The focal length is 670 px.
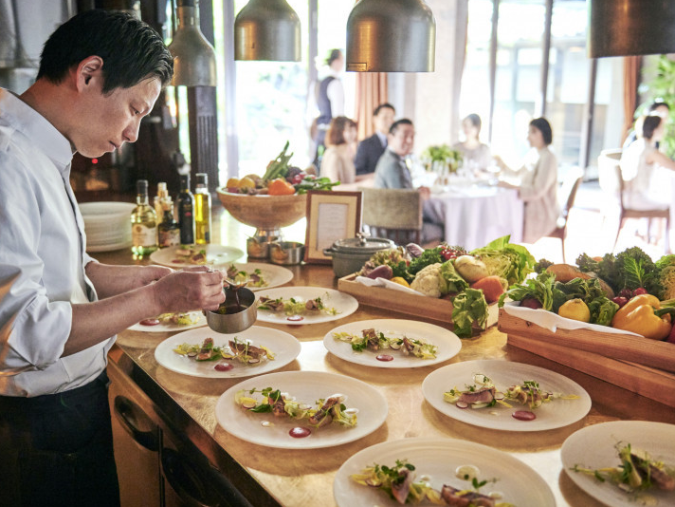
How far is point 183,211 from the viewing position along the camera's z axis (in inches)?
107

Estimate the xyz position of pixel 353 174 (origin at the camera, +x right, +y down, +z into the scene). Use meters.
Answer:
(0.14, -0.70, 5.87)

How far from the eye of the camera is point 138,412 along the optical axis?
1706 mm

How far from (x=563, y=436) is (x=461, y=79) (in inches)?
322

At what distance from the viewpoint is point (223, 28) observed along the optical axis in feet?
24.4

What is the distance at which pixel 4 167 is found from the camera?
1245mm

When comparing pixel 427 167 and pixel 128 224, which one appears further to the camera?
pixel 427 167

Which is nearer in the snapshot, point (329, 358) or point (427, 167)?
point (329, 358)

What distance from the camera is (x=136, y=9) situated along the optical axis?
2.99 m

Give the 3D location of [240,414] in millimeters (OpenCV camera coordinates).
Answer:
(-192, 318, 1315)

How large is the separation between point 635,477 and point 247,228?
2371mm

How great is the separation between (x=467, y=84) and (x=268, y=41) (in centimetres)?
765

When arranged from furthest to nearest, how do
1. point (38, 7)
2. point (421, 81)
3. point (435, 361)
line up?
point (421, 81)
point (38, 7)
point (435, 361)

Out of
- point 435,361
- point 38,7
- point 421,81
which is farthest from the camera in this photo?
point 421,81

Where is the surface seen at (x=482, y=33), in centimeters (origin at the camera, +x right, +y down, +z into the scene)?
(201, -306, 928)

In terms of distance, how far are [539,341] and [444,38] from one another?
759 cm

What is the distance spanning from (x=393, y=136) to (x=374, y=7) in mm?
3607

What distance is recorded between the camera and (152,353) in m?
1.69

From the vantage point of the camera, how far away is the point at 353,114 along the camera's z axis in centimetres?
846

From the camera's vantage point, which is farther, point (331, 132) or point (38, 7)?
point (331, 132)

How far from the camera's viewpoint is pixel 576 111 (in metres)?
10.7

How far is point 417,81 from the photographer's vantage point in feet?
27.9

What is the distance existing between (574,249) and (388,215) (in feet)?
9.63
